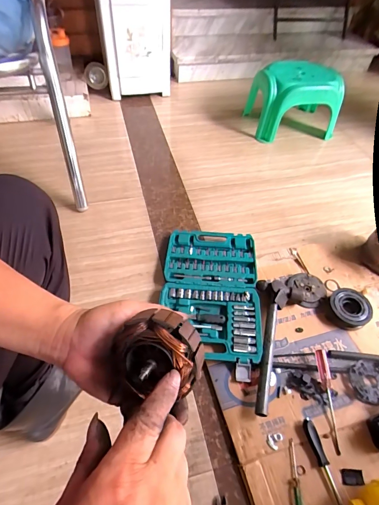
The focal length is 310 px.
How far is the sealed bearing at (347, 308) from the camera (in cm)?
79.5
